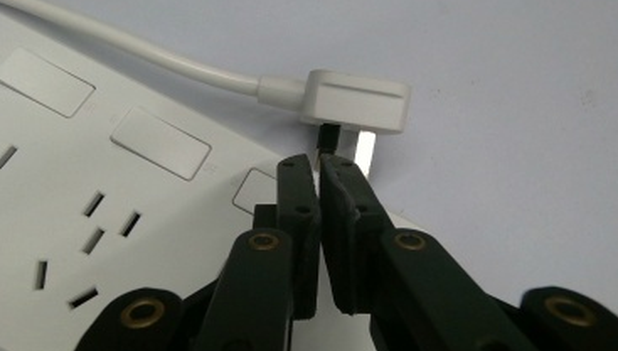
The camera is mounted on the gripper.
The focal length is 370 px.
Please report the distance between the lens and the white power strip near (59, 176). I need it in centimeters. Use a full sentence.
Relative to the camera, the white power strip near (59, 176) sits at a depth of 10.7 centimeters.
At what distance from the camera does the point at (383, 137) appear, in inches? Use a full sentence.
In camera coordinates, the point at (383, 137) has a depth of 6.3 inches.
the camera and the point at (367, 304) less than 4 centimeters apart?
Nope
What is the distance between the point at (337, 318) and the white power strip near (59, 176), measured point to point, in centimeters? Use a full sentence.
The actual distance between the point at (337, 318) and the white power strip near (59, 176) is close to 9.4 centimeters.
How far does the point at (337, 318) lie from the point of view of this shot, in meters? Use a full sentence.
Seen from the camera, the point at (337, 318) lies at a depth of 0.106 meters.
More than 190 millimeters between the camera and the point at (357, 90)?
Nope
